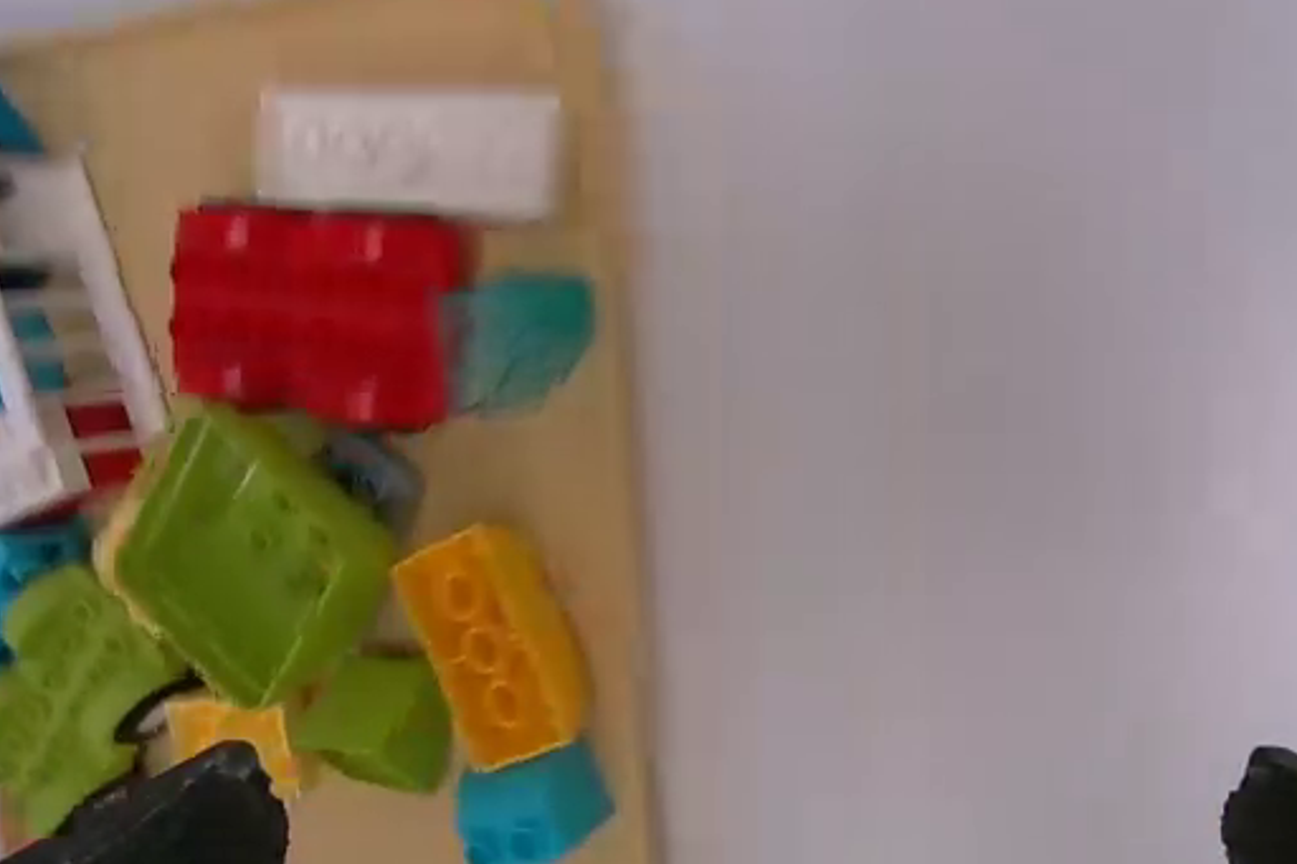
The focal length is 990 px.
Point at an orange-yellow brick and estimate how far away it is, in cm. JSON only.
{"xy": [495, 644], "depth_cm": 27.0}
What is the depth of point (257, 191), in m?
0.30
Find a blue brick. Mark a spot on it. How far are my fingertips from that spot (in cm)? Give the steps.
Where the fingertips would meet: pixel (748, 801), depth ≈ 9.5 cm
Blue brick: pixel (533, 812), depth ≈ 26.7 cm
Forward = object depth - fingertip depth = 26.7 - 9.5 = 17.2 cm
Right of the fingertips ≈ -5.7 cm
Down from the fingertips ≈ 6.5 cm
Straight-line distance = sqrt(forward^2 + right^2 + down^2) = sqrt(17.2^2 + (-5.7)^2 + 6.5^2) = 19.3 cm
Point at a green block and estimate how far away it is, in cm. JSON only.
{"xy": [246, 551], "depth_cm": 28.4}
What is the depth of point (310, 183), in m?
0.28
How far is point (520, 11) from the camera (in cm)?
26.7
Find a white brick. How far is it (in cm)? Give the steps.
Position in the image: (409, 153)
Opposite edges: (403, 211), (413, 87)
Size in pixels = sqrt((413 - 403)^2 + (211 - 87)^2) = 124 px
Physical size ≈ 3.3 cm
Depth = focal length * physical size / size in pixels = 990 * 3.3 / 124 = 26.3 cm
